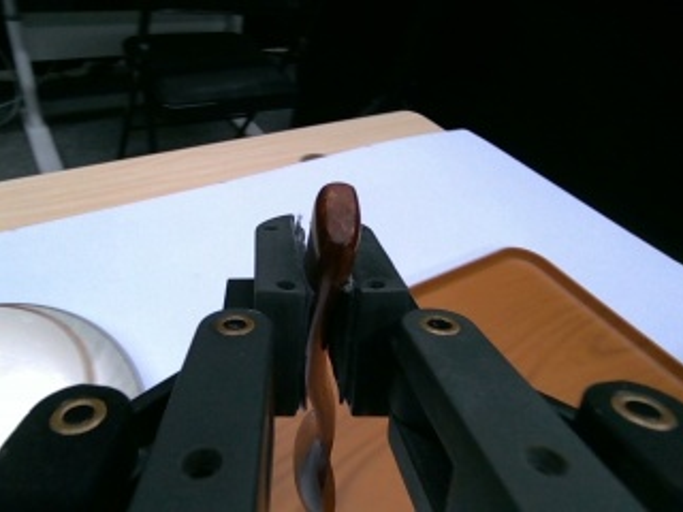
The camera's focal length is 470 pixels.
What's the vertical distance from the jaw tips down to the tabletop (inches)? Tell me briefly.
The drop is 8.0 inches.
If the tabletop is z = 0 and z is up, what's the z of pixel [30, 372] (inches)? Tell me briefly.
Its height is 1.7 inches.
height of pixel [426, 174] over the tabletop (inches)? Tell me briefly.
Its height is 0.0 inches.
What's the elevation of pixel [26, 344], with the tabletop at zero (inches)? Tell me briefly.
It's 2.2 inches up.
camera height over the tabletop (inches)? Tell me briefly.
It's 11.0 inches up.
